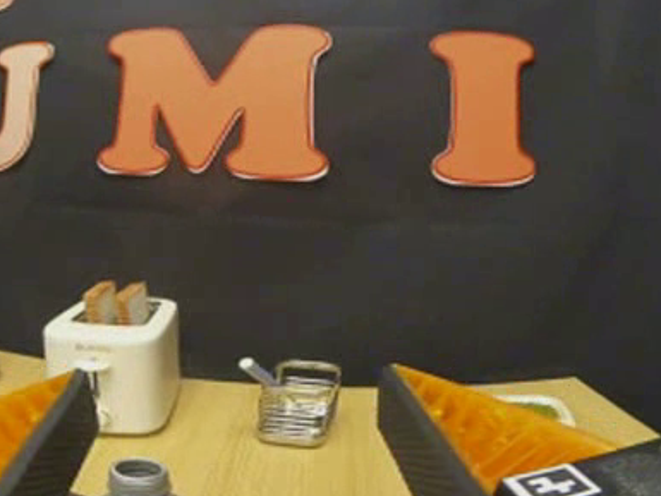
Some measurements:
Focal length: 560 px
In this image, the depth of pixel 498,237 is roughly 83.1cm.
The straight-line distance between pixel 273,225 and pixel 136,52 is 39.0cm.
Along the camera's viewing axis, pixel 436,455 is 11.1cm out.
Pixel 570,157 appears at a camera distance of 81.3cm.
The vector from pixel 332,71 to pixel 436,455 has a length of 77.9cm.
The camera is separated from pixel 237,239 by 84.2cm.
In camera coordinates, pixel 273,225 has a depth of 83.8cm.
